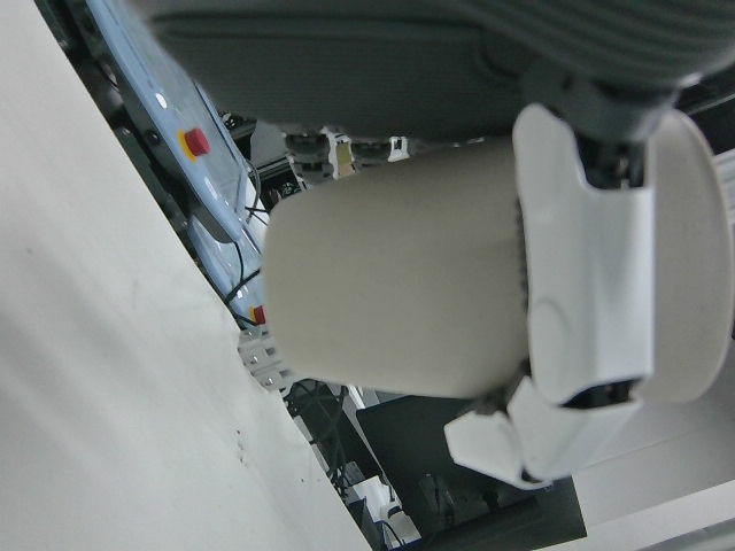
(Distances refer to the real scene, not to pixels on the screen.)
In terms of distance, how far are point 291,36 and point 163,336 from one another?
14.61 inches

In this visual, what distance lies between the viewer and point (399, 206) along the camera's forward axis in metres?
0.108

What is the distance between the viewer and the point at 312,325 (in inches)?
4.58

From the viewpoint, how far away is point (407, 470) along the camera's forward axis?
958 mm

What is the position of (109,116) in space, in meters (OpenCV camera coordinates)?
(-0.250, -0.151, 0.510)

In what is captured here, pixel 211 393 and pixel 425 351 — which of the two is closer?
pixel 425 351

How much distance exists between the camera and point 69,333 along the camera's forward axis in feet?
0.993

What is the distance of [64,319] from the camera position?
303mm

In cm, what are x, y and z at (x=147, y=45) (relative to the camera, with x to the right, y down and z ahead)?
(-23.4, -24.1, 56.1)

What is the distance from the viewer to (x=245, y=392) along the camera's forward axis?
0.516 metres

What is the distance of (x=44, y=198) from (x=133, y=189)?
4.66 inches

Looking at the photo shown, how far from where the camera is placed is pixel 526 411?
0.096 meters

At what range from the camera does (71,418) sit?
28.1 cm

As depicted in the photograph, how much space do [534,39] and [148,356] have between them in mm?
367

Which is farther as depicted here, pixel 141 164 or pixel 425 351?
pixel 141 164

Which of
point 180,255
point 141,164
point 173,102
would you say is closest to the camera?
point 180,255

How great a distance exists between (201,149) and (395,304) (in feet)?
1.637

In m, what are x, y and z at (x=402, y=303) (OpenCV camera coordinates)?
(0.007, 0.006, 0.106)

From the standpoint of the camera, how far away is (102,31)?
471mm

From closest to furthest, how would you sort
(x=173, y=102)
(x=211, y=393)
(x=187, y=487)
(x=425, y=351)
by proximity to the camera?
(x=425, y=351) → (x=187, y=487) → (x=211, y=393) → (x=173, y=102)

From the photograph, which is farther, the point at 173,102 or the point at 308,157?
the point at 173,102

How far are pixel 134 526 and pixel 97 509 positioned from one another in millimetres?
32

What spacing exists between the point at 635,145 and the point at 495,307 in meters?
0.040
